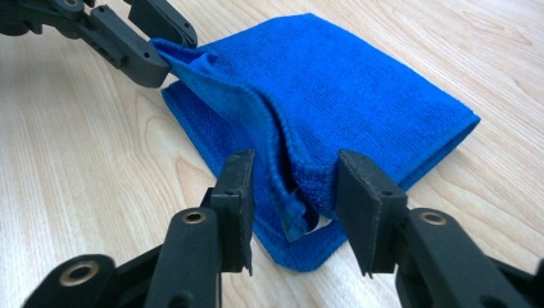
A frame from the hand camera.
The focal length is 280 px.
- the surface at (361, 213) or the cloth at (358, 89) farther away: the cloth at (358, 89)
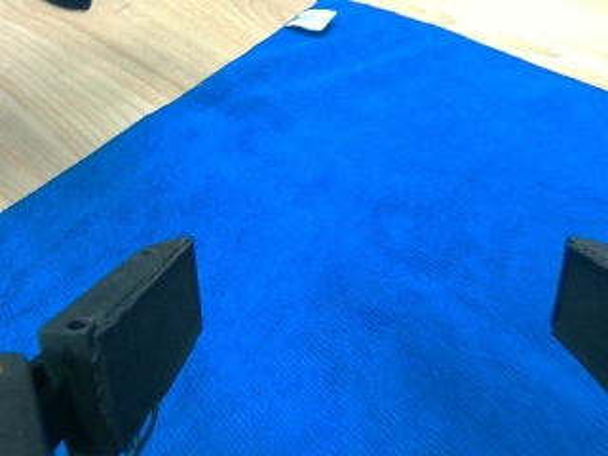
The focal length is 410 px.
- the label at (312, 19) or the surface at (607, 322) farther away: the label at (312, 19)
